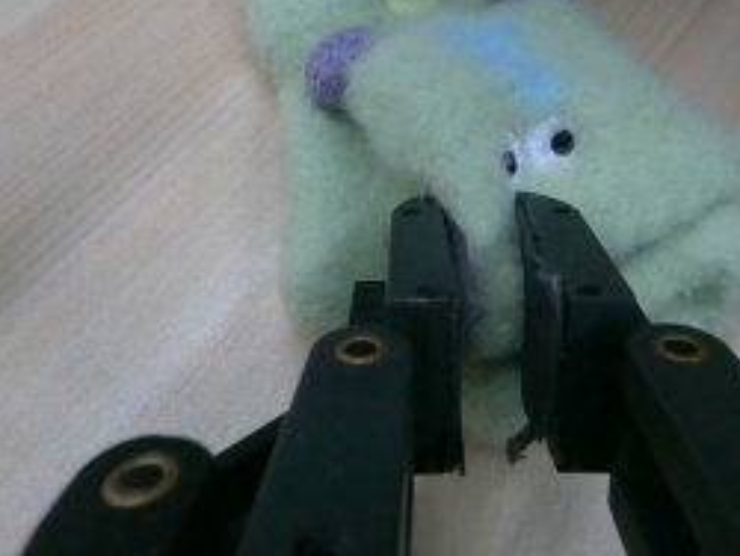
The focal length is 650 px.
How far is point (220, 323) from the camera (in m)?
0.115
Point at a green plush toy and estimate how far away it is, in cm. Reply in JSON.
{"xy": [466, 93], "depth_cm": 9.7}
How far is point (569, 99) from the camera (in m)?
0.111
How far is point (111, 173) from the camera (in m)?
0.126
